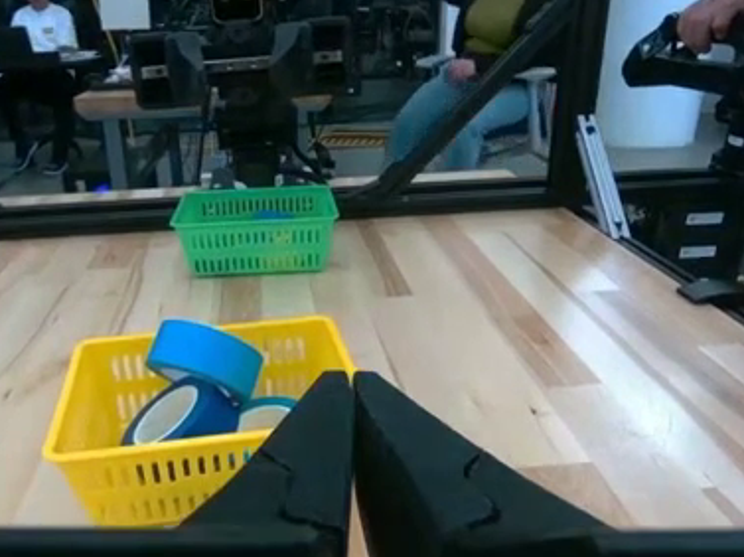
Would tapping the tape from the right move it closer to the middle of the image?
no
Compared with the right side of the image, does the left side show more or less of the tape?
more
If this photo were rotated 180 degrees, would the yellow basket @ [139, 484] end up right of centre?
yes
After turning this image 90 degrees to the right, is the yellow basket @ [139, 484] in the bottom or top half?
top
